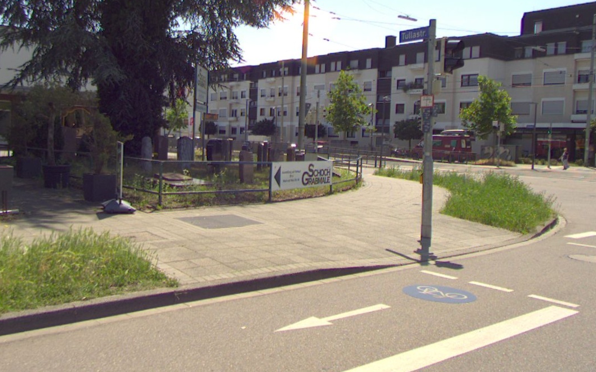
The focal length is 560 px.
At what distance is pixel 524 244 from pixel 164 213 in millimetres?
6007

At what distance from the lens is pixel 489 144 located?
196ft

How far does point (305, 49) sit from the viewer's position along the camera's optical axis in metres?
27.8

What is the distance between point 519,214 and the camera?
11.5 m

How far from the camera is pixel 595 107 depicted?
4933cm

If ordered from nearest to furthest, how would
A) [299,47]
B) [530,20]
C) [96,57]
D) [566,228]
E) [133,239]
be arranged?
[133,239], [566,228], [96,57], [299,47], [530,20]

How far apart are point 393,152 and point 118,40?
116 feet

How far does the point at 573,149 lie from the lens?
56.8m

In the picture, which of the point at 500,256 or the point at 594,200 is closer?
the point at 500,256

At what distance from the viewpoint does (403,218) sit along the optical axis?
36.8 feet

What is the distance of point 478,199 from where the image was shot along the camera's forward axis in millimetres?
13103

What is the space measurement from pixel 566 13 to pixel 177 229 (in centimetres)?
6199

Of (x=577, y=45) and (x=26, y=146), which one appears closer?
(x=26, y=146)

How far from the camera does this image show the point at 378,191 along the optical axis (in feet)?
52.6

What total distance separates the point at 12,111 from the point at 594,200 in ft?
57.6

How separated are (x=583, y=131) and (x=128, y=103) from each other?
48.5m

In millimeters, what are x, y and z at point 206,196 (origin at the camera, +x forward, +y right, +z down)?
(10593, -1758, 194)

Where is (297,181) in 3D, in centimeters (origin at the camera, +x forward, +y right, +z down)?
(1268, -4, -10)

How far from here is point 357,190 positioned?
51.6 feet

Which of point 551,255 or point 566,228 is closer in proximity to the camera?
point 551,255

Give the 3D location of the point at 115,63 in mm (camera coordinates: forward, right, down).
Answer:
(17831, -6080, -3903)

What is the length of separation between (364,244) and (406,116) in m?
59.3

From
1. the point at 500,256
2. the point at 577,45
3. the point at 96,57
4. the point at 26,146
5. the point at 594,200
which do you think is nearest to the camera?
the point at 500,256
